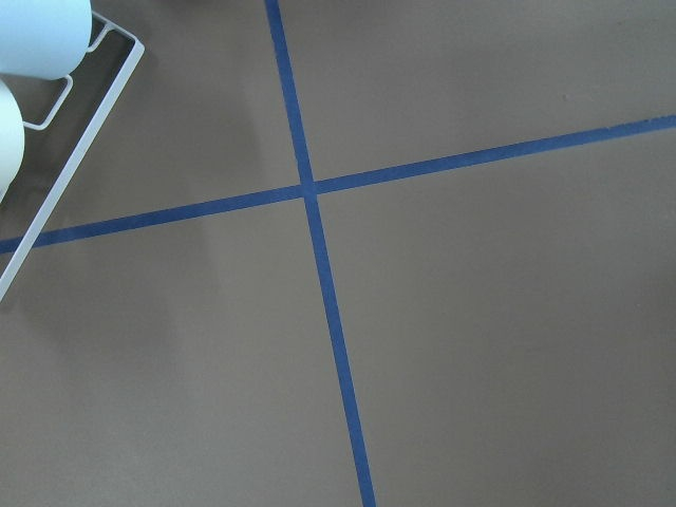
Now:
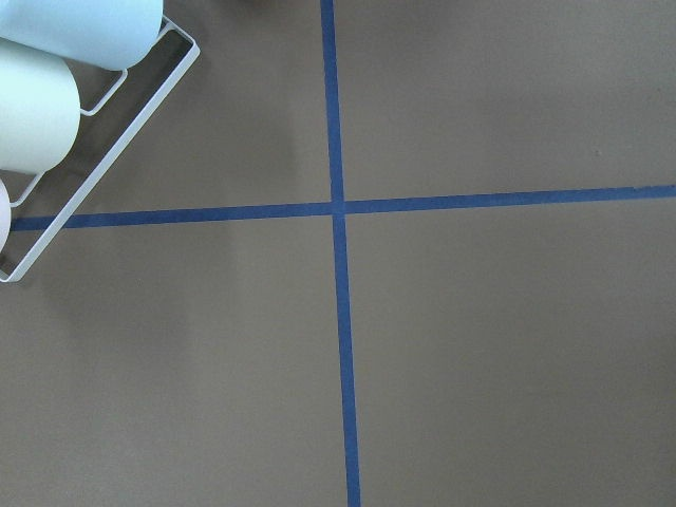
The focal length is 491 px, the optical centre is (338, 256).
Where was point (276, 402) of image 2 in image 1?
[273, 392]
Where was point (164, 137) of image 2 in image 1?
[121, 141]
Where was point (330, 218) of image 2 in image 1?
[301, 201]
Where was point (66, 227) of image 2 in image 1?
[36, 246]
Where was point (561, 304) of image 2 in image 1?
[546, 256]
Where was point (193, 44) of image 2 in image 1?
[136, 42]
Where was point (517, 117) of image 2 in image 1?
[478, 72]
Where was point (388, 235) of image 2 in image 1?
[362, 210]
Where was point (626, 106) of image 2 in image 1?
[589, 44]
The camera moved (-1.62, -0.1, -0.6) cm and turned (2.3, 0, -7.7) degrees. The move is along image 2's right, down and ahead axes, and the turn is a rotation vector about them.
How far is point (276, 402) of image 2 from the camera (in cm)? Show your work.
Same point in image 1: (273, 392)
Lens distortion: small
Corrected for the turn = (273, 392) rotated by (-2.3, 0, 7.7) degrees = (253, 403)
Shift in x = 253 - 276 = -23 px
Pixels from centre = 253 - 338 = -85 px
Depth = (focal length * move right - pixels from centre * move ahead) / shift = (491 * (-1.62) - (-85) * (-0.6)) / (-23) = (-795.42 - 51) / (-23) = -846.42 / (-23) = 36.8 cm
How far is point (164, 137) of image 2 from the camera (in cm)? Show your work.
Same point in image 1: (121, 141)
Lens distortion: small
Corrected for the turn = (121, 141) rotated by (-2.3, 0, 7.7) degrees = (139, 134)
Shift in x = 139 - 164 = -25 px
Pixels from centre = 139 - 338 = -199 px
Depth = (focal length * move right - pixels from centre * move ahead) / shift = (491 * (-1.62) - (-199) * (-0.6)) / (-25) = (-795.42 - 119.4) / (-25) = -914.82 / (-25) = 36.6 cm
